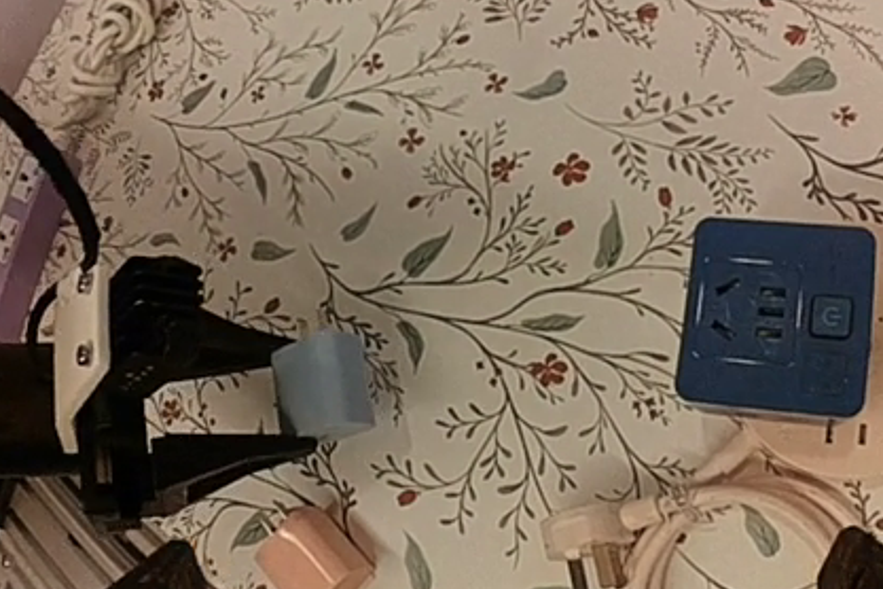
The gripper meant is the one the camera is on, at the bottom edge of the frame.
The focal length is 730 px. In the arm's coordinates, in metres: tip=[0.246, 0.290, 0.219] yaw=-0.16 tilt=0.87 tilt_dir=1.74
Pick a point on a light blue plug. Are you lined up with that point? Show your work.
Light blue plug: pixel (320, 371)
Spot straight below the gripper: (687, 517)
Offset right in the picture ≈ -0.142 m
Offset up in the picture ≈ 0.064 m
Picture right, in the arm's axes = (cos(yaw), sin(yaw)) = (cos(-0.16), sin(-0.16)) = (0.987, -0.159)
Picture up, in the arm's axes = (-sin(yaw), cos(yaw)) = (0.159, 0.987)
Move = offset right · picture right + offset up · picture up = -0.142 · (0.987, -0.159) + 0.064 · (0.159, 0.987) = (-0.130, 0.086) m
Target = tip + move = (0.246, 0.290) + (-0.130, 0.086) = (0.116, 0.376) m
Distance to move = √((-0.130)² + 0.086²) = 0.156 m
Lined up (within 0.02 m)? 0.156 ≥ 0.02, so no
